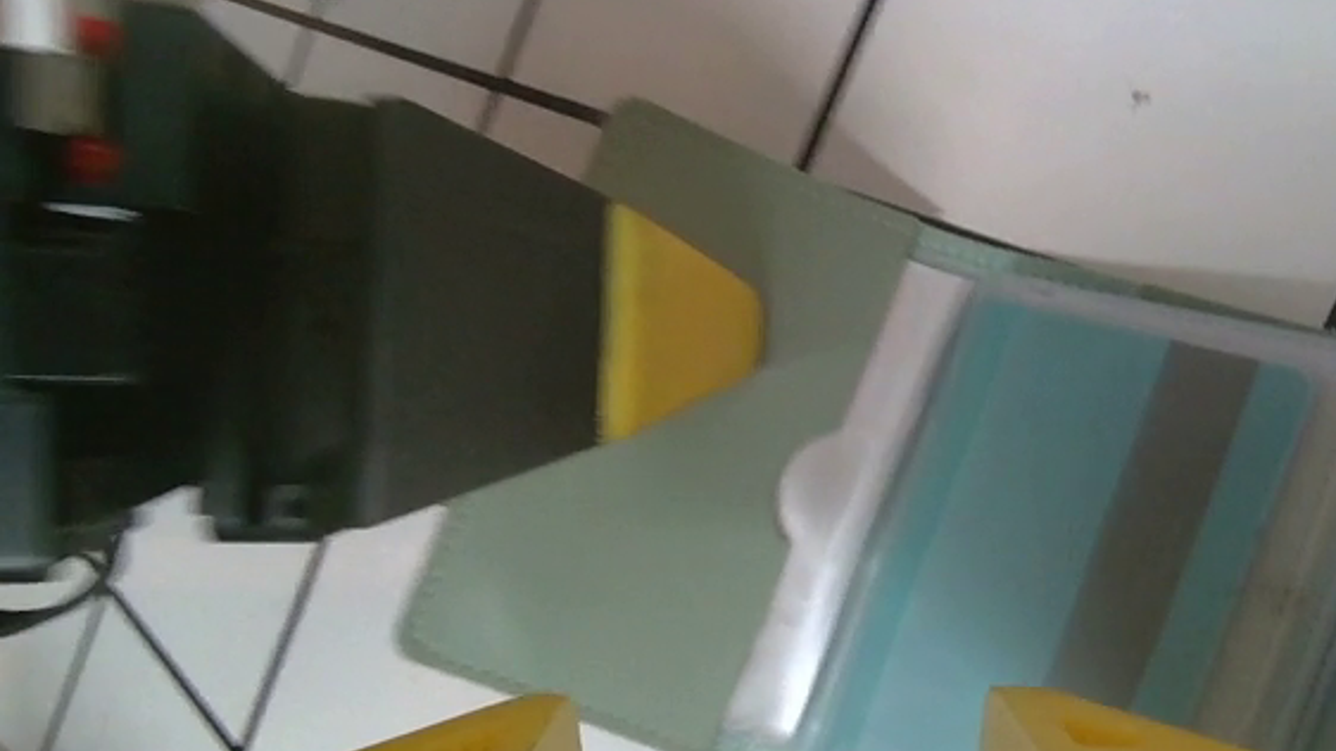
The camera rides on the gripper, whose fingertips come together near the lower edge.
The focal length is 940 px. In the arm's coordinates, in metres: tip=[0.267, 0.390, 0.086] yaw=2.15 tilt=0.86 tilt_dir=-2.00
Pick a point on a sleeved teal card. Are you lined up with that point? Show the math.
Sleeved teal card: pixel (1023, 526)
Going straight down, the gripper lands at: (1016, 686)
Error right in the image ~ 0.006 m
Error up in the image ~ 0.024 m
Image right, in the arm's axes = (cos(yaw), sin(yaw)) = (cos(2.15), sin(2.15)) = (-0.547, 0.837)
Image up, in the arm's axes = (-sin(yaw), cos(yaw)) = (-0.837, -0.547)
Move = error right * image right + error up * image up = 0.006 * (-0.547, 0.837) + 0.024 * (-0.837, -0.547) = (-0.023, -0.008) m
Goal = tip + move = (0.267, 0.390) + (-0.023, -0.008) = (0.244, 0.382) m
Length of the move = sqrt((-0.023)**2 + (-0.008)**2) = 0.024 m
Lined up (within 0.02 m)? 0.024 >= 0.02, so no
